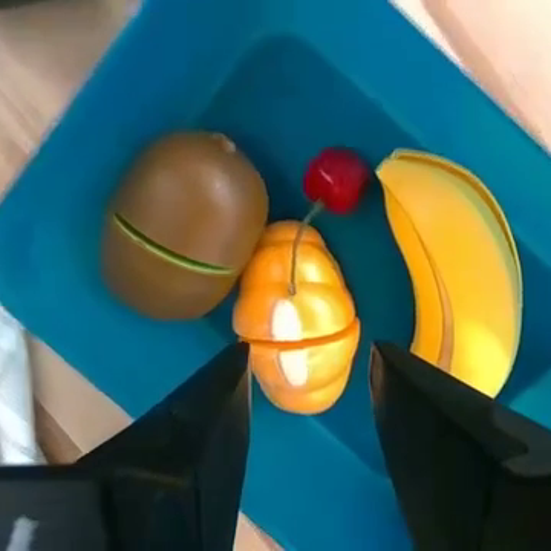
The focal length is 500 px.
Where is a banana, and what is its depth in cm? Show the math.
Location: (449, 224)
Endpoints: (412, 279), (518, 259)
Size in pixels = √((518 − 412)² + (279 − 259)²) = 108 px
True size ≈ 3.3 cm
Distance = focal length × true size ÷ size in pixels = 500 × 3.3 ÷ 108 = 15.3 cm
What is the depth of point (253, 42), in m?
0.175
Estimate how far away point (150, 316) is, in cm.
16.6
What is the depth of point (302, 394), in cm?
17.3
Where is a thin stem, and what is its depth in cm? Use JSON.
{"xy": [319, 205], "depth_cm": 17.9}
